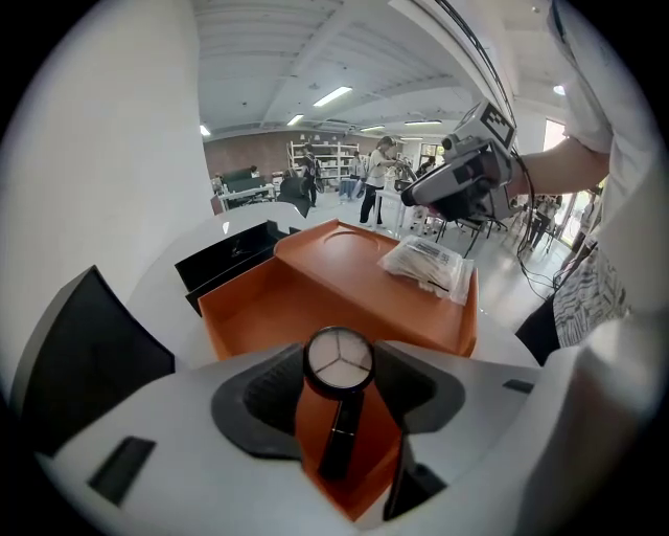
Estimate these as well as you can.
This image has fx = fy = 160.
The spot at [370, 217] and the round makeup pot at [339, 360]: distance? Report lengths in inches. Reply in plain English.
The actual distance between the spot at [370, 217] and the round makeup pot at [339, 360] is close to 124.8 inches.
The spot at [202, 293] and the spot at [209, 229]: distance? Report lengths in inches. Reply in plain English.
The actual distance between the spot at [202, 293] and the spot at [209, 229] is close to 17.6 inches.
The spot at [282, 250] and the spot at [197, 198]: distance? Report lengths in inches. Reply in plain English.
The actual distance between the spot at [282, 250] and the spot at [197, 198] is close to 47.0 inches.
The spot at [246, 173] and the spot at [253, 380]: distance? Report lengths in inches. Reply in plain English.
The actual distance between the spot at [246, 173] and the spot at [253, 380] is close to 138.5 inches.
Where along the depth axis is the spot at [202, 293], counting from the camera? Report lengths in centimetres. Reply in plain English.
In this image, the depth of the spot at [202, 293] is roughly 18.5 centimetres.
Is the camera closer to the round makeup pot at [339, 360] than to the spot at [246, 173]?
Yep.
